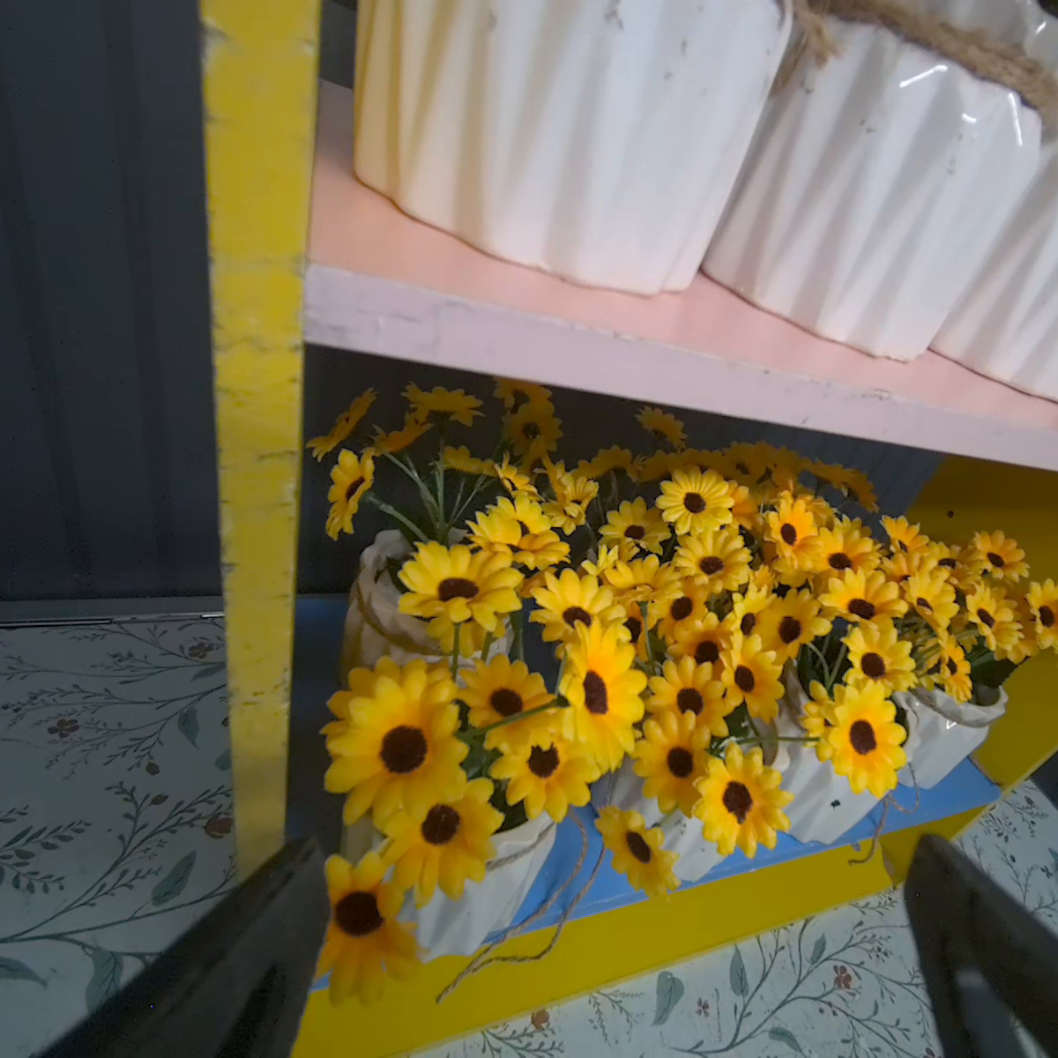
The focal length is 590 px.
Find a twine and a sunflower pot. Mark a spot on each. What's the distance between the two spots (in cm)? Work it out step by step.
Twine: at (969, 49), depth ≈ 13.9 cm
Sunflower pot: at (552, 126), depth ≈ 10.9 cm
Gap across the image ≈ 10.1 cm
Depth gap = 13.9 - 10.9 = 3.0 cm
Distance = √(gap across the image² + depth gap²) = √(10.1² + 3.0²) = 10.5 cm
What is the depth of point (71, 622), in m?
0.46
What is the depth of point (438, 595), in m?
0.18
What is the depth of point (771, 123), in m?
0.16
